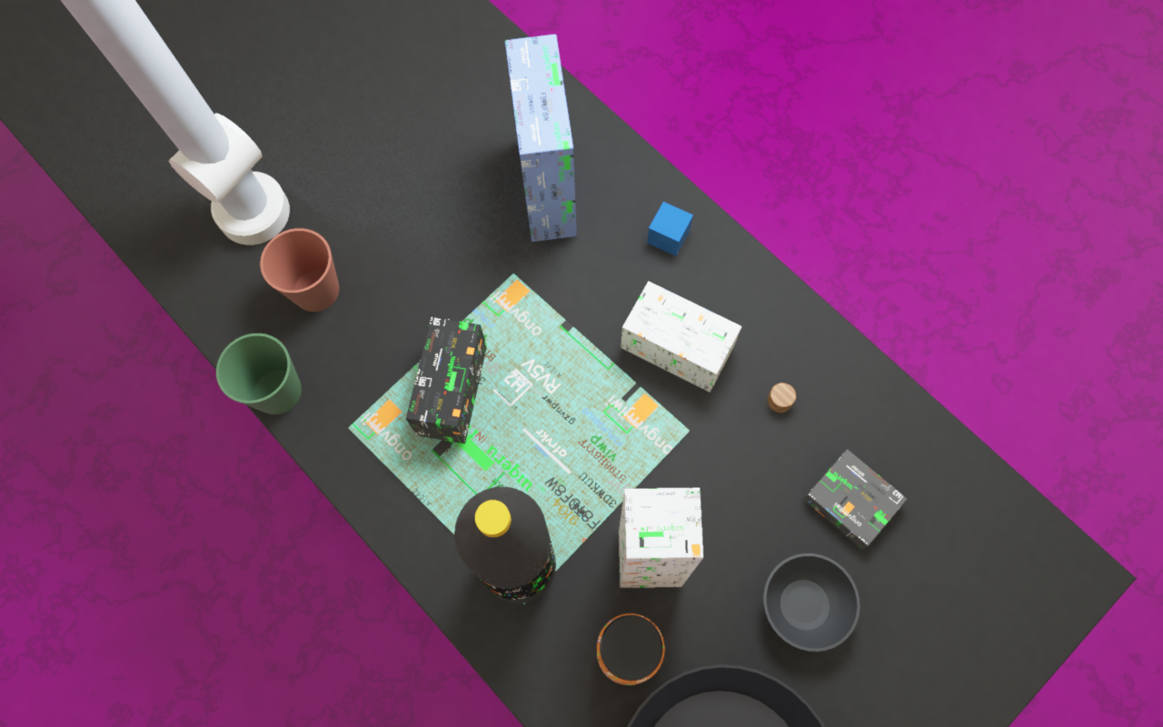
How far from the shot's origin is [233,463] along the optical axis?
184.6 centimetres

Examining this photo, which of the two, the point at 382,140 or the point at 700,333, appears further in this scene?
the point at 382,140

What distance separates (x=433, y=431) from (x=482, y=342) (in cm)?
12.7

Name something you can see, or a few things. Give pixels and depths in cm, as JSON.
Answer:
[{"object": "cube", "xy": [670, 228], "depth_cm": 123.5}, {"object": "box", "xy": [543, 135], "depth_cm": 108.2}]

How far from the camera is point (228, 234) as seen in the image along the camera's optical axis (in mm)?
1264

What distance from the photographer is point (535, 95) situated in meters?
1.099

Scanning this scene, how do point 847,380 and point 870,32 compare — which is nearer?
point 847,380

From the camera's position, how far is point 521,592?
1.031m

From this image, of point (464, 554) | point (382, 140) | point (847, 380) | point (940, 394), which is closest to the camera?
point (464, 554)

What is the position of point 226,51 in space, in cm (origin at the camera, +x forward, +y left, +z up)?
(138.5, 50.9, 44.7)

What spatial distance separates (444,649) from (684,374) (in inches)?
32.17

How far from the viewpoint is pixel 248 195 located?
121.4cm

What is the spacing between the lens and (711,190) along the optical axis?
202.7 centimetres

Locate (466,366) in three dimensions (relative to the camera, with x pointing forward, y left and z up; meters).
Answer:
(1.139, 0.136, -0.004)

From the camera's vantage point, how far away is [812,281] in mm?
1956

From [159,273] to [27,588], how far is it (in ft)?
2.836

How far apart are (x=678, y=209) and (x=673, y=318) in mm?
166

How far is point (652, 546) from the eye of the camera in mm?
904
